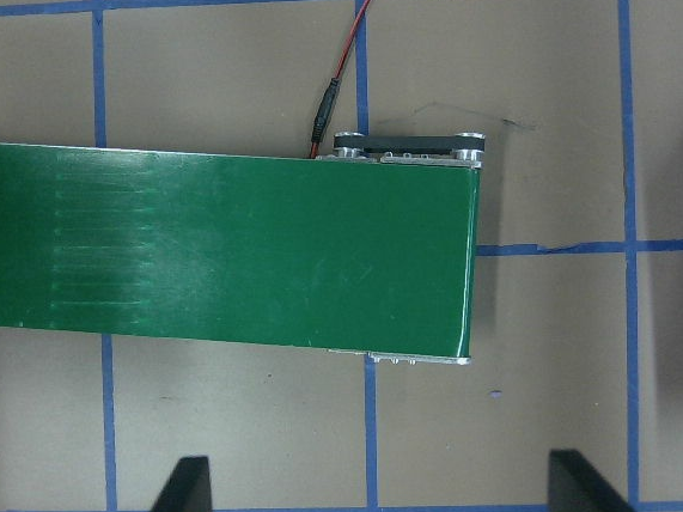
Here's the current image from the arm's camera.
Question: ok so the point at (341, 299) and the point at (342, 390), which one is further away from the camera in this shot
Answer: The point at (342, 390)

Question: what is distance of the point at (219, 224) to the camera
Give it in metres.
Answer: 0.443 m

Question: Quick one: depth of the point at (136, 379), in metres?
Answer: 0.519 m

Question: Work out whether the point at (193, 273) or the point at (105, 108) is the more distant one.
Answer: The point at (105, 108)

Question: i need the depth for the point at (499, 7)
Give it in metres.
Answer: 0.503 m

Question: How far is the point at (136, 379) to the point at (341, 299), in metres?
Answer: 0.223 m

